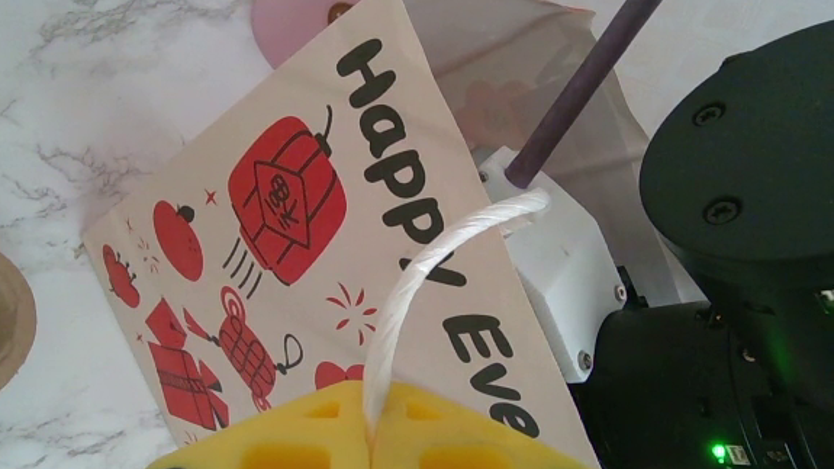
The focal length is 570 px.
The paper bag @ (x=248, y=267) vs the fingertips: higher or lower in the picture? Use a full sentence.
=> The paper bag @ (x=248, y=267) is higher in the picture.
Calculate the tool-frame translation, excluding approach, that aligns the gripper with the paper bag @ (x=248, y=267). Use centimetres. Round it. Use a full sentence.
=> The sideways and vertical offset from the gripper's axis to the paper bag @ (x=248, y=267) is 5 cm left and 4 cm down.
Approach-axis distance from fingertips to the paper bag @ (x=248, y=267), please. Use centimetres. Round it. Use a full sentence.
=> The paper bag @ (x=248, y=267) lies ahead of the gripper tips, along the gripper axis, by 11 cm.
